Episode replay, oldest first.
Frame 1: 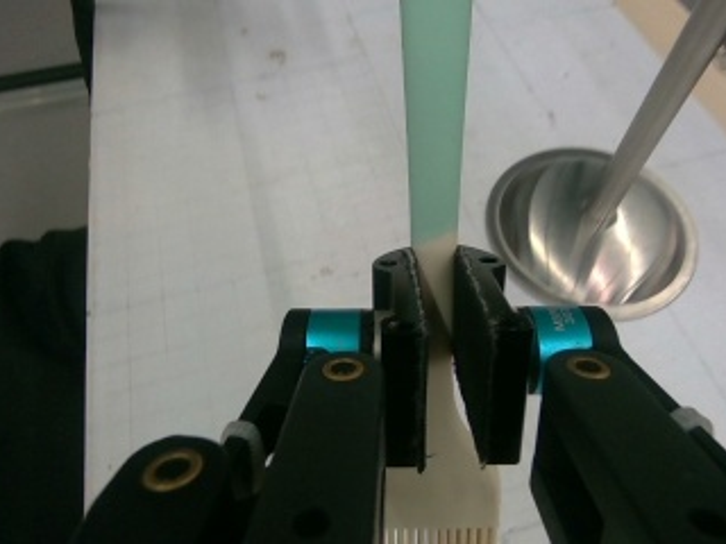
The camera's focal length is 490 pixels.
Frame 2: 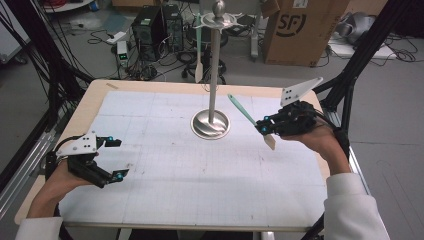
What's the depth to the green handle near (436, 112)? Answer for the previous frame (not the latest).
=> About 8.3 centimeters.
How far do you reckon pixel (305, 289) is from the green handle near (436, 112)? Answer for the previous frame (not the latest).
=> About 26.3 centimeters.
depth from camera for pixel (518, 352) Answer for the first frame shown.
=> About 7.5 centimeters.
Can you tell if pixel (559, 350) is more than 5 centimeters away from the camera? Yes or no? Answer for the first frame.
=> Yes.
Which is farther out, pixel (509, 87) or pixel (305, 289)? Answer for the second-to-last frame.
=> Pixel (509, 87).
